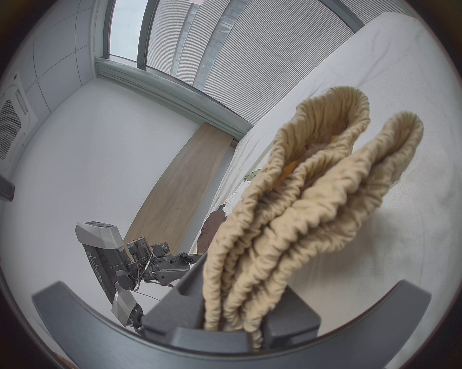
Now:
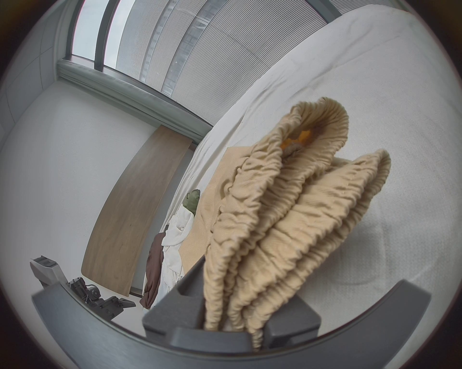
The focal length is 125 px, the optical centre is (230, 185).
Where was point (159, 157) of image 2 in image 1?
[205, 150]
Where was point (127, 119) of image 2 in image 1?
[172, 116]
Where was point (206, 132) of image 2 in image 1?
[247, 131]
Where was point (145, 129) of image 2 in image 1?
[190, 125]
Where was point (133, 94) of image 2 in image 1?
[180, 93]
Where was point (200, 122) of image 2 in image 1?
[242, 121]
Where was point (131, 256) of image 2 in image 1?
[176, 237]
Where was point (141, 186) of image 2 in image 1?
[189, 174]
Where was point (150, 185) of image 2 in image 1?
[197, 174]
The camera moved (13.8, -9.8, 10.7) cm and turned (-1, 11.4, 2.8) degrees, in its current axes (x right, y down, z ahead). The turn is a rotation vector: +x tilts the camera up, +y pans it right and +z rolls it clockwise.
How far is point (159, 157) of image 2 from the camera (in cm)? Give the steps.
Same point in image 1: (205, 150)
Lens distortion: too large to triangulate
Estimated depth ~ 102.2 cm
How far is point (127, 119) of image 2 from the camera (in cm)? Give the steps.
Same point in image 1: (172, 116)
Lens distortion: too large to triangulate
Estimated depth ~ 99.1 cm
